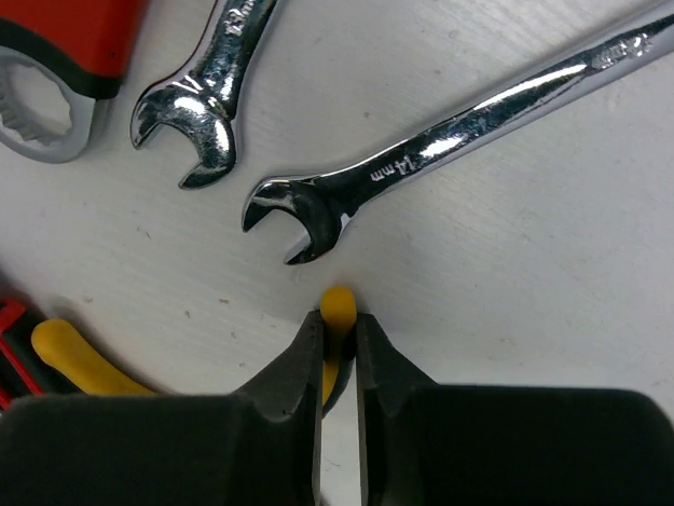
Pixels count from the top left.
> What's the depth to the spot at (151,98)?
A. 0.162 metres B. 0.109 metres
B. 0.109 metres
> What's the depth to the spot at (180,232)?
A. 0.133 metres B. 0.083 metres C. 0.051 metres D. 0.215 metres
A. 0.133 metres
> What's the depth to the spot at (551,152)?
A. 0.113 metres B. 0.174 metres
A. 0.113 metres
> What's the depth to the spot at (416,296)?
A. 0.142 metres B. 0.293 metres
A. 0.142 metres
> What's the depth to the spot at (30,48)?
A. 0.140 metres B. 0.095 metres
B. 0.095 metres
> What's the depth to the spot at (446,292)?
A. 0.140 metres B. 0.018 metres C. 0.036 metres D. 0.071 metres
A. 0.140 metres
